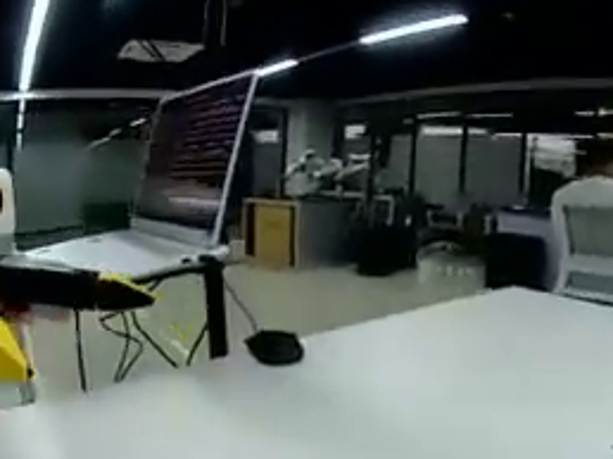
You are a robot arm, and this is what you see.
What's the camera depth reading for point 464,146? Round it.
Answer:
18ft
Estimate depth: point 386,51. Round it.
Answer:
18ft
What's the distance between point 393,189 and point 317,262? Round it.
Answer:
4ft
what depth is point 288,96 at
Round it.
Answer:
21ft
